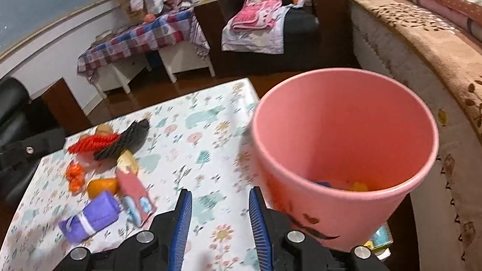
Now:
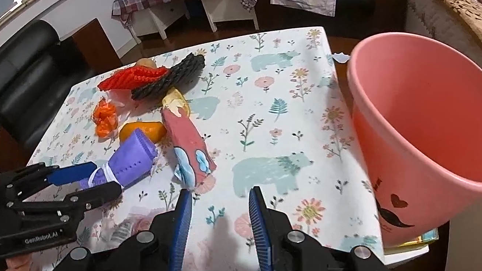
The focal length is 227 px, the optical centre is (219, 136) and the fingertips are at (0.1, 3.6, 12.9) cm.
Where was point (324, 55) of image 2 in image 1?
[245, 106]
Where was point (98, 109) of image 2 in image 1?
[69, 169]
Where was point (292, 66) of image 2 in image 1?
[217, 120]
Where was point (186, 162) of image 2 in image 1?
[133, 206]
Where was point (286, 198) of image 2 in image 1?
[205, 226]
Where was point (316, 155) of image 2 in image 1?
[228, 191]
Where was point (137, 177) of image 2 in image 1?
[107, 224]
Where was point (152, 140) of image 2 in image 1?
[113, 193]
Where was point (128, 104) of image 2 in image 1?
[93, 164]
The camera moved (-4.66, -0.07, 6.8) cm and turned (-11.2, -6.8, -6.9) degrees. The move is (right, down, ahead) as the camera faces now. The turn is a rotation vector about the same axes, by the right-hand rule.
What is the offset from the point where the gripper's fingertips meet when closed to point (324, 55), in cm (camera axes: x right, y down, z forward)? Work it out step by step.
In image 1: (245, 106)
Lens distortion: too large to triangulate
Depth by eye ~ 25.0 cm
Right of the camera ~ 13.2 cm
Down from the camera ~ -10.1 cm
From the fingertips = (right, down, depth) - fingertips = (13.2, -10.1, 25.0) - (0.1, 3.6, 12.9) = (13.1, -13.7, 12.1) cm
Between the fingers? no
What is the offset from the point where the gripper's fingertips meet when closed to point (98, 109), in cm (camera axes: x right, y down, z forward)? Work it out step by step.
In image 1: (69, 169)
Lens distortion: too large to triangulate
Depth by eye ~ 25.5 cm
Right of the camera ~ -15.3 cm
Down from the camera ~ -3.5 cm
From the fingertips = (right, down, depth) - fingertips = (-15.3, -3.5, 25.5) - (0.1, 3.6, 12.9) = (-15.4, -7.1, 12.6) cm
Between the fingers? no
